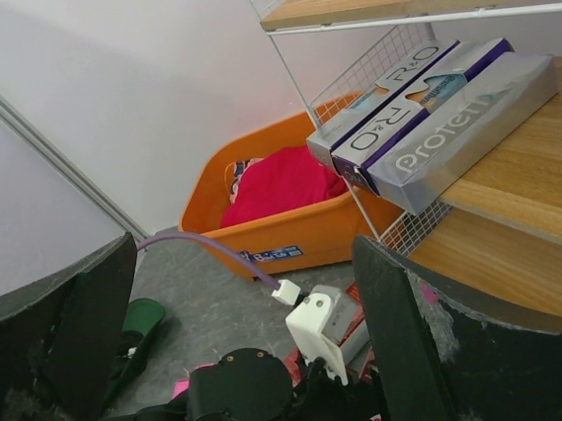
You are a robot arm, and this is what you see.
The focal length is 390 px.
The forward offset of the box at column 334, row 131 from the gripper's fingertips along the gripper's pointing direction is 9.0in.
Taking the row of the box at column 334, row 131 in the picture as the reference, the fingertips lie below it.
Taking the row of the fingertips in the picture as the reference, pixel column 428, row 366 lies below it.
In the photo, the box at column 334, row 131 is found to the right of the gripper.
